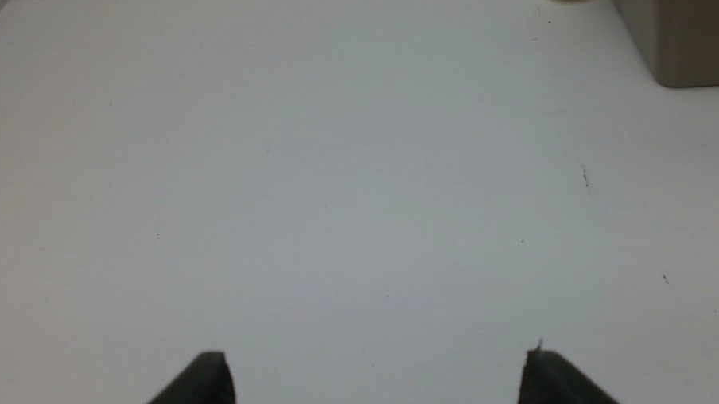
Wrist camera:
Operator: How distant is the spot at pixel <130, 339> from the spot at pixel <278, 151> in millimeters?
Robot: Around 130 millimeters.
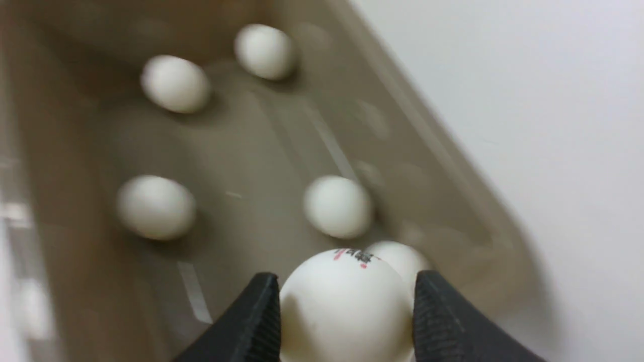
Operator: How distant is the spot at pixel <421, 249> from the spot at pixel <297, 185> in millimeters?
Robot: Around 103 millimeters.
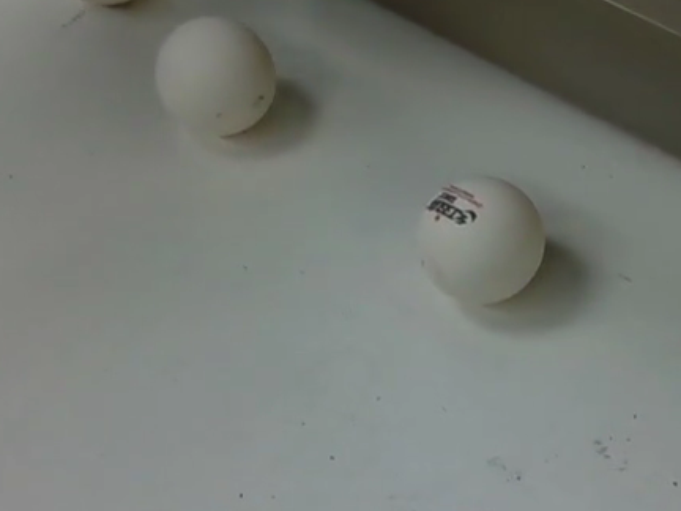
Operator: How distant is the spot at pixel <144, 496> from the spot at pixel <98, 40> in millimeters?
Robot: Around 205 millimeters.
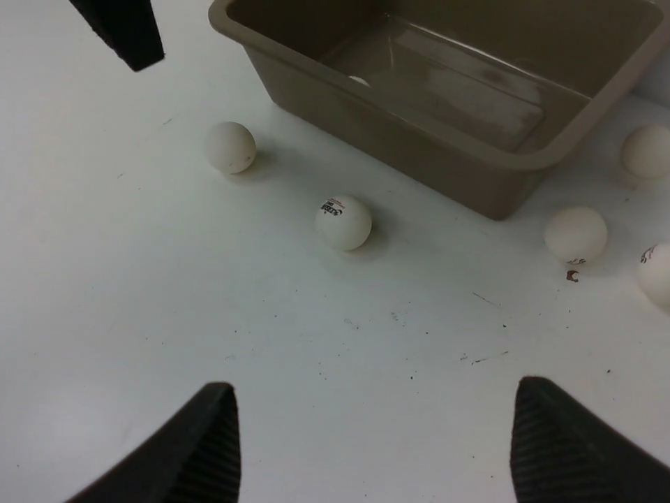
Operator: How distant is the spot at pixel <98, 263> from the spot at pixel <206, 264> in millimeters?
Robot: Around 80 millimeters.
